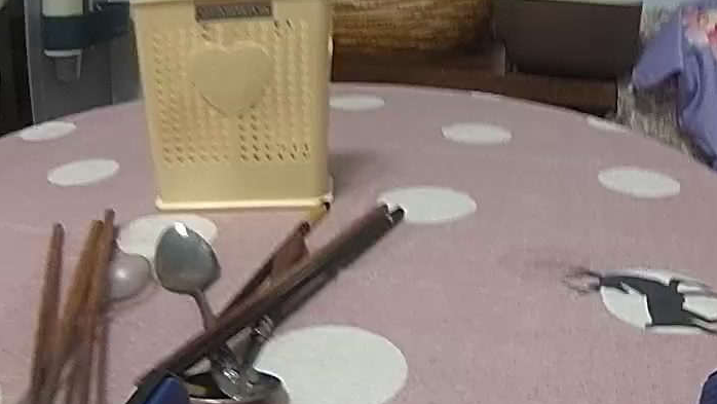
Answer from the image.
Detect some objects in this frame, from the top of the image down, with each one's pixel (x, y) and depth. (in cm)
wooden chopstick: [353, 241], 38.2 cm
metal spoon: [128, 273], 33.4 cm

